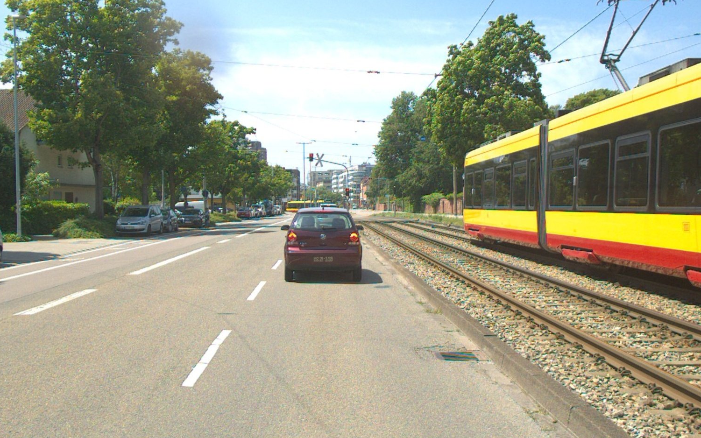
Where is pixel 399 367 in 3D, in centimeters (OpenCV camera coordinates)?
(48, 138, 740)

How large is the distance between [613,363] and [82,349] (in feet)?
18.0

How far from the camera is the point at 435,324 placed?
1002 cm

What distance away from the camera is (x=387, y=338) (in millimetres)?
9007

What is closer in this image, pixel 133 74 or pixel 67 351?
pixel 67 351

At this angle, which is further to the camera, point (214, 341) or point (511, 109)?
point (511, 109)

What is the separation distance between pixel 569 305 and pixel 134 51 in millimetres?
39213

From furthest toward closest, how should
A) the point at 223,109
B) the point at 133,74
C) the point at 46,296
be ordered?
the point at 223,109 → the point at 133,74 → the point at 46,296

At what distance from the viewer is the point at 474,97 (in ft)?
233

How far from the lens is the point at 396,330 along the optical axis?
9.63 metres

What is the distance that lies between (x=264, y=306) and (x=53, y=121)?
110 ft

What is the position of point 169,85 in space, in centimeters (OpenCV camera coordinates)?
(-1335, -943, 5526)

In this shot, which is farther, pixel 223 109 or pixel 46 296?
pixel 223 109

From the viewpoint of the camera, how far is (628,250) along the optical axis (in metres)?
13.6

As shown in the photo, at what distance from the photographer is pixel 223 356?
306 inches

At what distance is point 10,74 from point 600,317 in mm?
38715

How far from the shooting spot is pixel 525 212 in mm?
20394

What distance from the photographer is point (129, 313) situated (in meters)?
10.8

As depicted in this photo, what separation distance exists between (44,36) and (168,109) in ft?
48.9

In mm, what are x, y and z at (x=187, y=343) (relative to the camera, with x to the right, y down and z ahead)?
(-1834, 1331, 8430)

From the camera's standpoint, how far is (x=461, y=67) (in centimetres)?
6308

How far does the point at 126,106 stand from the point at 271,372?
37.0m

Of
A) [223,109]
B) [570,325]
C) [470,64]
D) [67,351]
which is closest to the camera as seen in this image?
[67,351]
